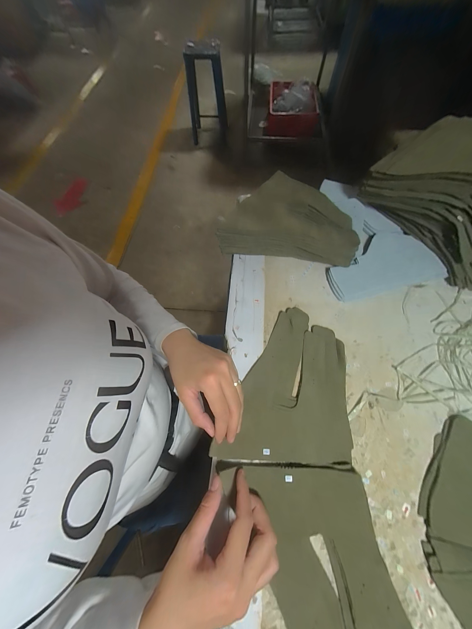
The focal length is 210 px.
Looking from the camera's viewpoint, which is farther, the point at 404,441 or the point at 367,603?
the point at 404,441

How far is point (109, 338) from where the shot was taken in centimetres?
18.8

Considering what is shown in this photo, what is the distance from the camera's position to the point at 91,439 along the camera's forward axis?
0.162m

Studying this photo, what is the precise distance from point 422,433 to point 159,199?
73.14 inches

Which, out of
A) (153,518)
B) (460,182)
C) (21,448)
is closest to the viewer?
(21,448)

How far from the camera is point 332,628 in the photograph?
19.7 centimetres

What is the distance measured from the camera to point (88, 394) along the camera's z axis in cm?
16.5

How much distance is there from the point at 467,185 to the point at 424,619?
48.0 centimetres

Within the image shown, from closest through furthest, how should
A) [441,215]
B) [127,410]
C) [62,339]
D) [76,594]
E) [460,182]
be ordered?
[62,339] → [127,410] → [76,594] → [460,182] → [441,215]

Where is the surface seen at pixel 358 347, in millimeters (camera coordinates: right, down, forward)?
(177, 49, 306)

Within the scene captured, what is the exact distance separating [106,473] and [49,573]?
5.2 cm

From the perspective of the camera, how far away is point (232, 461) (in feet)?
0.828

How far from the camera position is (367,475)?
0.246 m

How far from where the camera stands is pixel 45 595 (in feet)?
0.431

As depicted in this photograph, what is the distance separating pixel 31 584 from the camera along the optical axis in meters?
0.125

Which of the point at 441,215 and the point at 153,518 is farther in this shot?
the point at 153,518

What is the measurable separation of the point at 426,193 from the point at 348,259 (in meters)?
0.125

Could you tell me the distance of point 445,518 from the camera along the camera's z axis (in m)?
0.227

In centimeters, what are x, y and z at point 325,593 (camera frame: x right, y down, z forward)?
(8.8, 27.4, 20.7)

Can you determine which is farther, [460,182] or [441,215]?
[441,215]

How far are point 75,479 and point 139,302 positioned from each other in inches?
8.84

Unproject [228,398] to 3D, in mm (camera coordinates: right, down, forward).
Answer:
(-8, 92, 229)

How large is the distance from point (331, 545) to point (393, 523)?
0.074 meters
